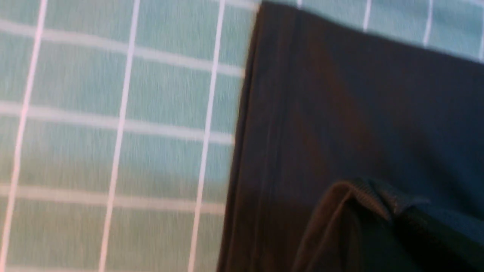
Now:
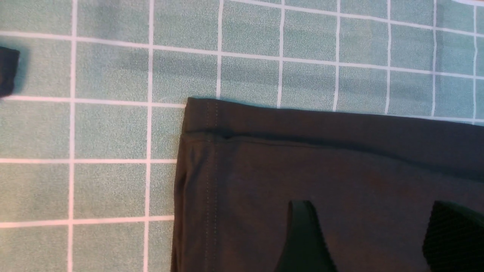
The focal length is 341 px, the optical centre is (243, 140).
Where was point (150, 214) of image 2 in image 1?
[211, 131]
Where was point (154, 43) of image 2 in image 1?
out of view
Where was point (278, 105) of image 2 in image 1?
[365, 26]
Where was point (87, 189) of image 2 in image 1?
[143, 90]
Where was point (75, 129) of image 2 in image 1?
[135, 17]
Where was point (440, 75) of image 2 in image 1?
out of view
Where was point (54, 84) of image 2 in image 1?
out of view
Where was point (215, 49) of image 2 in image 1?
out of view
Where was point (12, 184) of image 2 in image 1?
[58, 71]
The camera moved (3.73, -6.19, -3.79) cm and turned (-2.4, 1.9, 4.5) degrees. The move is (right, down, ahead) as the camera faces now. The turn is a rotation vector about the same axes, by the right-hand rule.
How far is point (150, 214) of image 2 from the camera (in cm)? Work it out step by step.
Match in image 1: (211, 131)
Lens distortion: small
Corrected for the turn = (211, 131) rotated by (2.4, -1.9, -4.5) degrees = (198, 120)
Disparity in y = 120 - 214 = -94 px
Pixels from centre = 120 - 140 = -20 px
Depth = (focal length * move down - pixels from centre * move ahead) / disparity = (341 * (-6.19) - (-20) * (-3.79)) / (-94) = (-2110.79 - 75.8) / (-94) = -2186.59 / (-94) = 23.3 cm
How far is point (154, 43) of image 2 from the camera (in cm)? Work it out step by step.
Match in image 1: out of view, so can't triangulate
Estimated depth ≈ 23.0 cm
